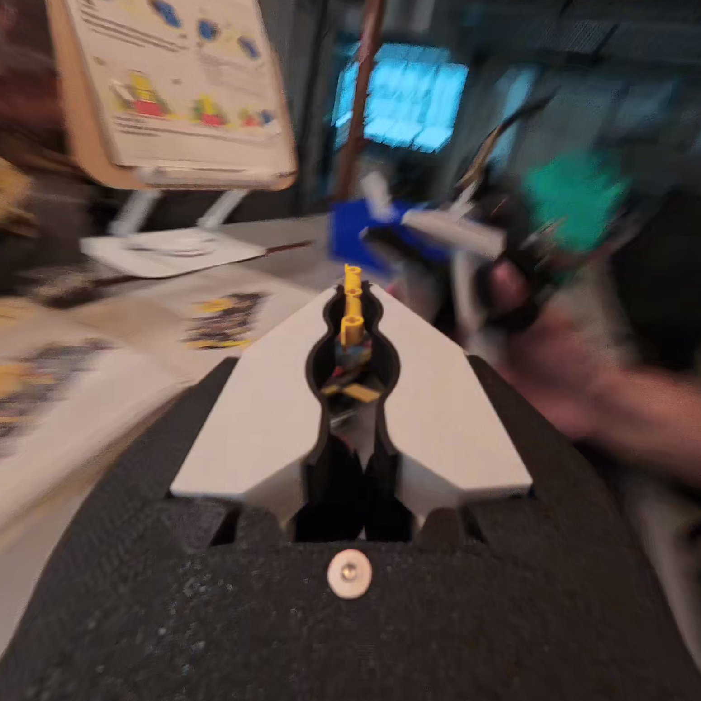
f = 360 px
Question: distance from camera to point (535,28)?
(1) 2.17 m
(2) 4.38 m
Answer: (2)

Question: distance from camera to point (618,49)?
(1) 8.67 m
(2) 37.28 m
(3) 4.18 m
(4) 17.98 m
Answer: (3)

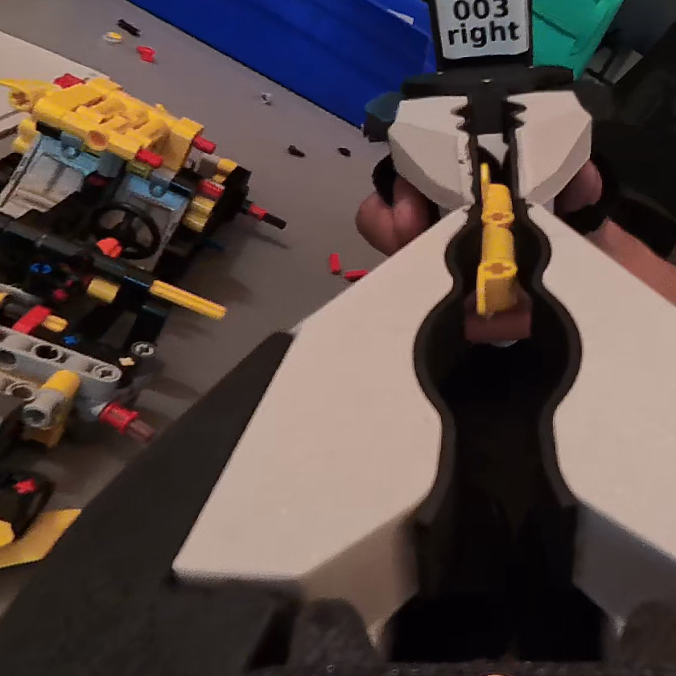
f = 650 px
Question: distance from camera to point (57,575)?
(1) 0.08 m
(2) 0.04 m
Answer: (1)

Question: distance from camera to point (485,650)?
(1) 0.08 m
(2) 0.12 m
(3) 0.19 m
(4) 0.29 m
Answer: (3)

